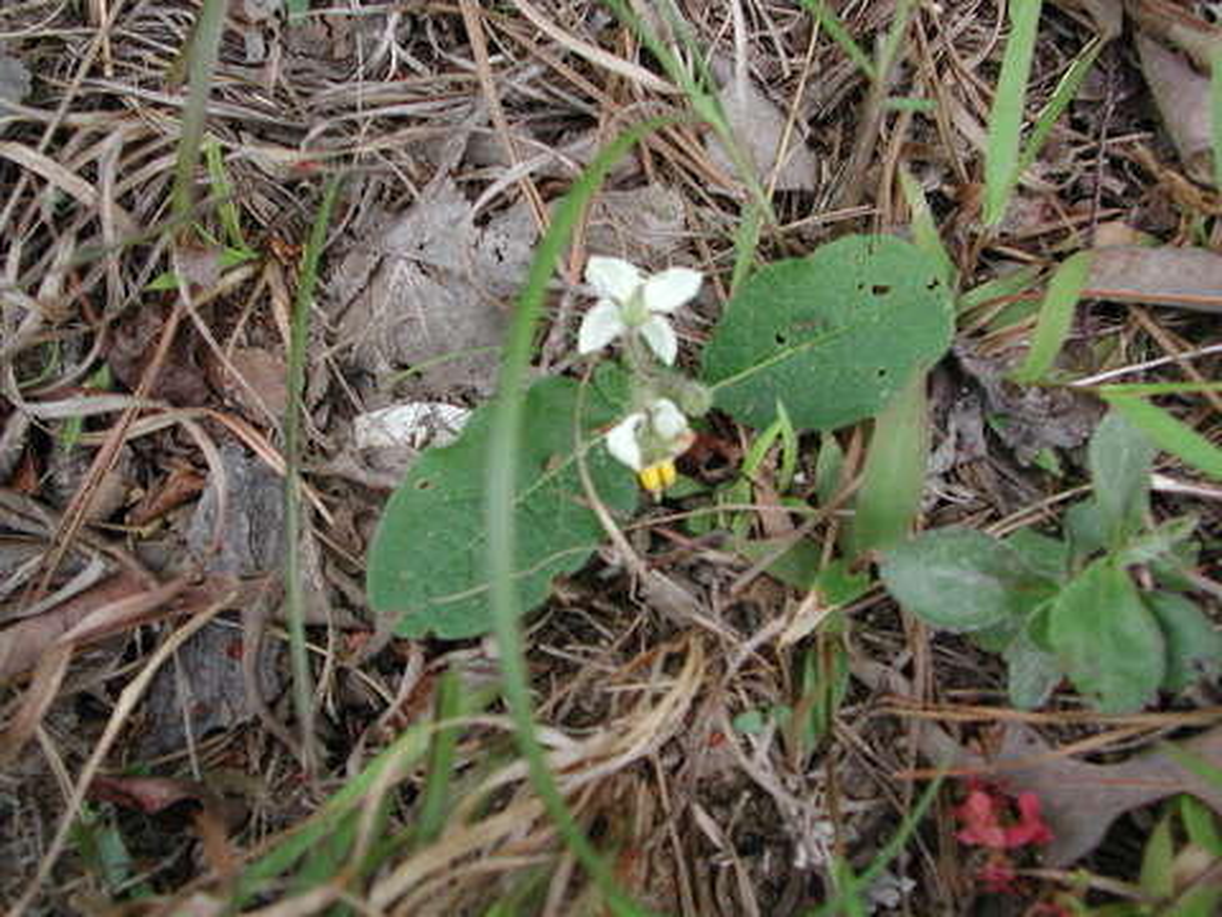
The distance from the camera to the fallen leaf at [439, 294] is 244 millimetres.
From where the picture was taken, the white flower at [635, 304] is about 210 millimetres away.
The z-distance from the camera to the heart-shaped leaf at [454, 515] is 223 millimetres.
The depth at the dwarf nightshade plant at [653, 411] is 211 millimetres.
